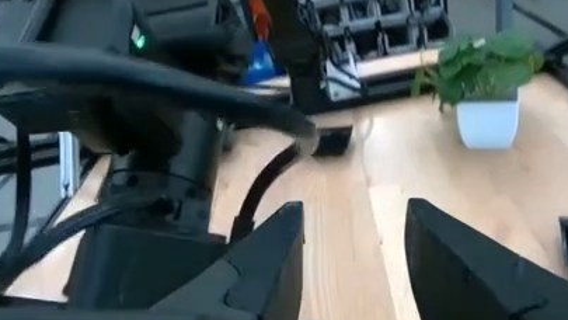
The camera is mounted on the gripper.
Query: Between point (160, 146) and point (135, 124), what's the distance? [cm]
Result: approx. 2.3 centimeters
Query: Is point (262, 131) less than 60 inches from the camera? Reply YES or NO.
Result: YES
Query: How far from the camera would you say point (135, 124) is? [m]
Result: approx. 0.203 meters
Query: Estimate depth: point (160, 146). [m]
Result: approx. 0.224 meters
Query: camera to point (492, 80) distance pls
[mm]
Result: approx. 478 millimeters
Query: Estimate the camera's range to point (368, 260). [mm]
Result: approx. 437 millimeters
